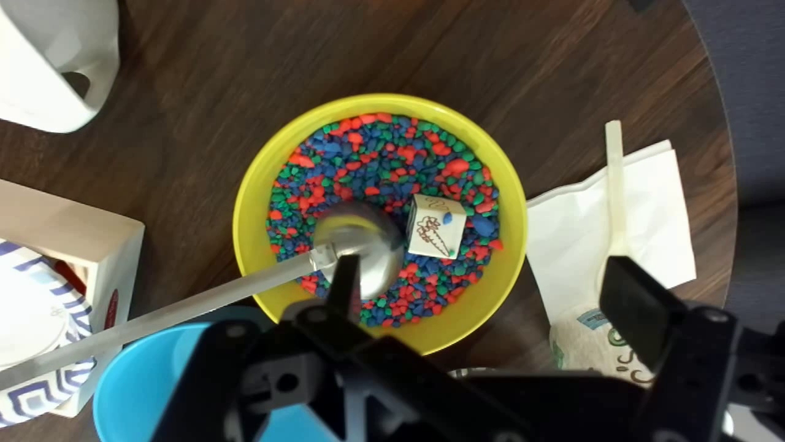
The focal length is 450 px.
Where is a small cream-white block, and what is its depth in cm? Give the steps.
Pixel: (437, 213)
Edges: (430, 256), (441, 197)
Size in the image = sqrt((441 - 430)^2 + (256 - 197)^2) = 60 px
Actual size ≈ 3.7 cm
Depth = focal length * actual size / size in the image = 450 * 3.7 / 60 = 27.8 cm
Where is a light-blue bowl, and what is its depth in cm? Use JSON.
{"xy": [140, 378], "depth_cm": 33.7}
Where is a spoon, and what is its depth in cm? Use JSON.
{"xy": [356, 229], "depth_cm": 27.6}
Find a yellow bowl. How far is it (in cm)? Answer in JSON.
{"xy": [443, 329], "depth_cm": 30.8}
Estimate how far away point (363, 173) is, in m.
0.283
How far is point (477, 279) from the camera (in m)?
0.306
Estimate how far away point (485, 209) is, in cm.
28.2
